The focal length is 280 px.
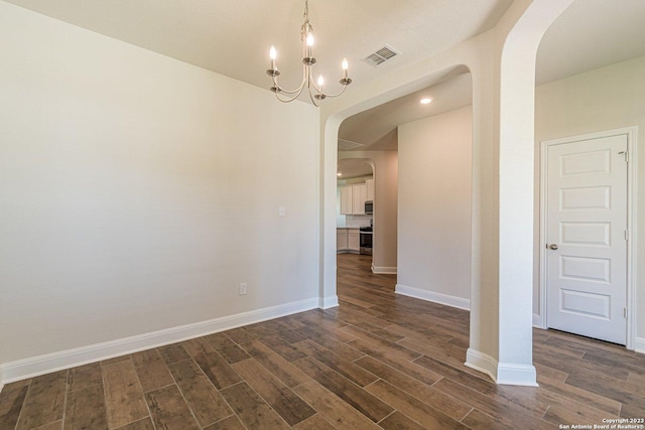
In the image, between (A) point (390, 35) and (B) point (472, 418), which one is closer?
(B) point (472, 418)

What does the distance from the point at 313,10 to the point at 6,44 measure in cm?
225

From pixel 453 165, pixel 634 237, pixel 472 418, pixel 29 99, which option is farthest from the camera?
pixel 453 165

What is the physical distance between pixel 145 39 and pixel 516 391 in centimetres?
403

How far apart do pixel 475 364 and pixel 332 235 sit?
2.12 metres

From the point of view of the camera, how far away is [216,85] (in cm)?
295

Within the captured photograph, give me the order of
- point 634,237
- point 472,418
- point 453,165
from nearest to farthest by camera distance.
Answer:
point 472,418 → point 634,237 → point 453,165

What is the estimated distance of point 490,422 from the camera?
1656mm

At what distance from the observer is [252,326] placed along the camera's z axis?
122 inches

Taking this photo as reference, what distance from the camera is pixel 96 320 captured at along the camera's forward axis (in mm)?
2330

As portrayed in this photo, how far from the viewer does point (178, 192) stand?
271 centimetres

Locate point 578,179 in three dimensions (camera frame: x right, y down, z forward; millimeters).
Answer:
(2742, -377, 2959)

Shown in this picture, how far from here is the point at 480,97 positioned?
88.4 inches

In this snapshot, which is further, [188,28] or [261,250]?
[261,250]

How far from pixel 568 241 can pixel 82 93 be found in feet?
16.1

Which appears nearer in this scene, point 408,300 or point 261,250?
point 261,250

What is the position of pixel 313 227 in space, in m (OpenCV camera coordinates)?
(-0.12, 0.16, 3.78)

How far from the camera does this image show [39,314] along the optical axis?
6.98 ft

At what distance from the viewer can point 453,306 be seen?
3.92 m

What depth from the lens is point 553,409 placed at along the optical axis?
177 centimetres

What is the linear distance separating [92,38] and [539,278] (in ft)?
16.5

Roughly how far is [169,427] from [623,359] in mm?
3652

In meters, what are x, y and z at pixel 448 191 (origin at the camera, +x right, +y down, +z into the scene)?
(1.85, -0.34, 4.04)
